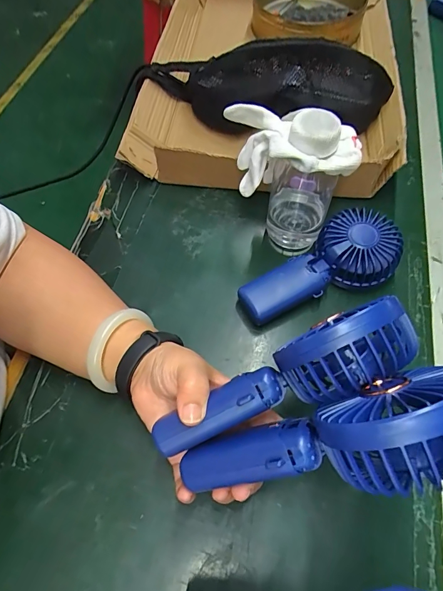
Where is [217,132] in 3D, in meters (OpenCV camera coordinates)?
(-0.006, -0.234, 0.530)

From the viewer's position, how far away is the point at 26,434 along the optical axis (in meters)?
0.336

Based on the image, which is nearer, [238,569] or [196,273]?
[238,569]

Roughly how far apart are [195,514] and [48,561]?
12.0 centimetres

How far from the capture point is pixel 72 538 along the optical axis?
0.980 feet

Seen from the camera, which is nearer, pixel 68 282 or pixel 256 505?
pixel 256 505

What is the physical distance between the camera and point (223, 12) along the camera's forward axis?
2.216ft

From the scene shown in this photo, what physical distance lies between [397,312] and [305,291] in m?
0.158

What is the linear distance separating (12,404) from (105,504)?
0.427 feet

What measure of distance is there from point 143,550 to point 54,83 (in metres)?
1.800

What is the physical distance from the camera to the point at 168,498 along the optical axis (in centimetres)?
31.1

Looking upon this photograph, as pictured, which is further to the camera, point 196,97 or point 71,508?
point 196,97

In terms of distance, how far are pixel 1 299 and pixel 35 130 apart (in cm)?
144.7

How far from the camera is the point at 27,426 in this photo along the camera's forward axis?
34.0 cm

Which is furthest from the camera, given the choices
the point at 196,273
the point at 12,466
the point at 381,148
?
the point at 381,148

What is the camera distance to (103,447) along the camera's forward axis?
32.9 cm

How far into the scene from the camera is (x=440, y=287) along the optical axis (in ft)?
1.346

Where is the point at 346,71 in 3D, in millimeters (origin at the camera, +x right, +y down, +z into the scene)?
(166, -297, 491)

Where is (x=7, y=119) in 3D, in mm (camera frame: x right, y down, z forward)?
(-868, -713, 1504)

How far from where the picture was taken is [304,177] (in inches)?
15.94

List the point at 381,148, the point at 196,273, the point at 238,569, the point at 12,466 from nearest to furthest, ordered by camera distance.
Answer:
the point at 238,569
the point at 12,466
the point at 196,273
the point at 381,148

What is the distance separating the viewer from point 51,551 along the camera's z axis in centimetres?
29.5

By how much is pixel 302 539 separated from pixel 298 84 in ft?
1.659
